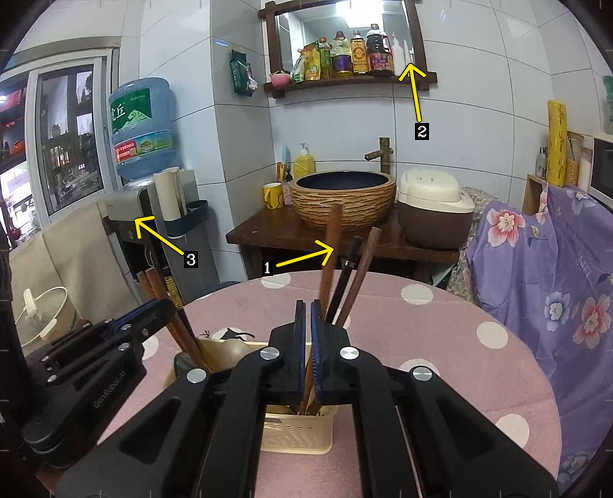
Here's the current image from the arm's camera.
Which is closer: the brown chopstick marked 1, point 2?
The brown chopstick marked 1
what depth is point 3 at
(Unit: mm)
652 millimeters
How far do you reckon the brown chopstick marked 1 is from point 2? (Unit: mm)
986 millimeters
